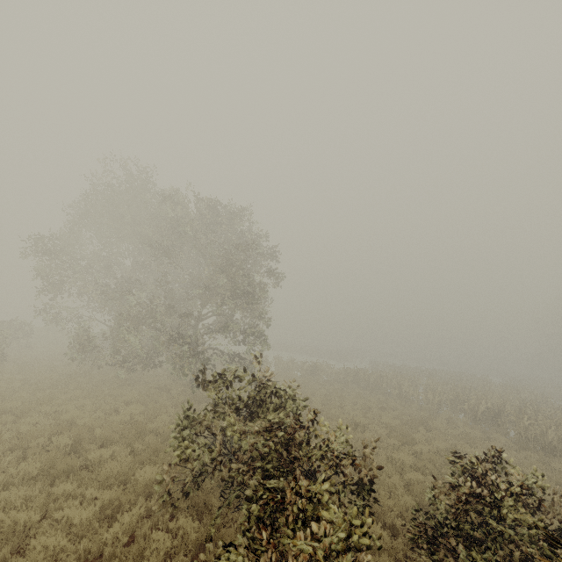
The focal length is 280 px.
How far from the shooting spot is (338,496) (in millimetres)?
4844

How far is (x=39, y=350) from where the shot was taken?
24.9 meters

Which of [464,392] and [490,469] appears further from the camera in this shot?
[464,392]

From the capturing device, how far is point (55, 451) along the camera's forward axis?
8.12m

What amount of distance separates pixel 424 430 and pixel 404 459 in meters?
5.17

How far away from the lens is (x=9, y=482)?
683 cm

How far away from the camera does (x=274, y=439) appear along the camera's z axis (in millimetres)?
5359

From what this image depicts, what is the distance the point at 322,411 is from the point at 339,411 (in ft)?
3.85

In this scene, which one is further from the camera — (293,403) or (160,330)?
(160,330)

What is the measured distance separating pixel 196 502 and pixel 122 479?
100 inches

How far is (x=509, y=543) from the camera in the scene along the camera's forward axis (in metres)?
4.64

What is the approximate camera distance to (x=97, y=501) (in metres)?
6.15

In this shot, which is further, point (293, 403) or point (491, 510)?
point (293, 403)

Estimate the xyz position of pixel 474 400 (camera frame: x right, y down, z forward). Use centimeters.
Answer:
(1255, 777, 1822)

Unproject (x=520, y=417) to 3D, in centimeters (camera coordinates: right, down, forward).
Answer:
(1287, 734, 1511)

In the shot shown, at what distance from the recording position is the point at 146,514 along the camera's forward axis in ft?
21.7

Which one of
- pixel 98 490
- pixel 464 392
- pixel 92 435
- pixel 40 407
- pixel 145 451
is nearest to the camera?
pixel 98 490

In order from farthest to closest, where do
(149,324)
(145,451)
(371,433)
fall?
(149,324), (371,433), (145,451)

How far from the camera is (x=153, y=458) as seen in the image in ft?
26.6

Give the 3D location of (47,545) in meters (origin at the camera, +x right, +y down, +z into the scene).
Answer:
(-4.07, 4.62, 4.91)

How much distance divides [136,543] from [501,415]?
1902cm
